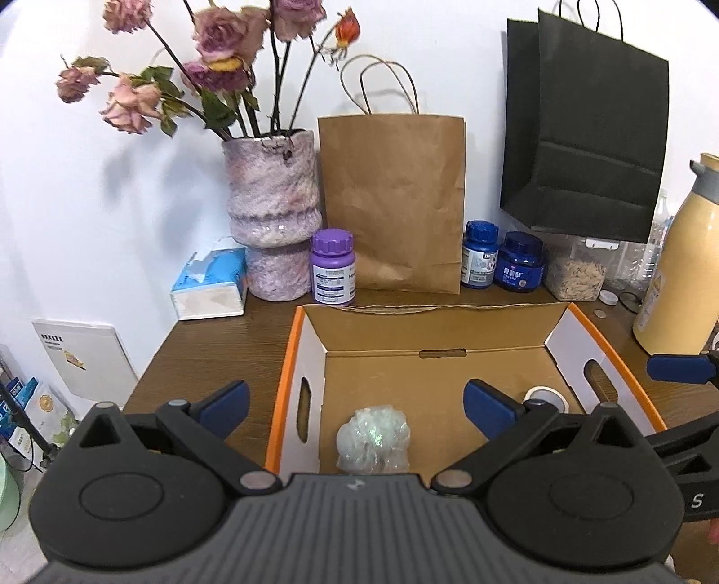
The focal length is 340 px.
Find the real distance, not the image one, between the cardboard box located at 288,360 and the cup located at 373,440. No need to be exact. 10 centimeters
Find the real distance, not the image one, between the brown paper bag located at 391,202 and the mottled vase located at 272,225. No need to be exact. 16 centimeters
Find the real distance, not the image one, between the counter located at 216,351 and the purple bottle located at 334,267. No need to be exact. 19 centimeters
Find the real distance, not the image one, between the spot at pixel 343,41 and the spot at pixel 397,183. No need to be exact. 23 centimeters
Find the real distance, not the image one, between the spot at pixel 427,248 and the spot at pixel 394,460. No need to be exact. 32 centimeters
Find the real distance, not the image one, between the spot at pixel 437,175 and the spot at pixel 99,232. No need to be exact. 67 centimeters
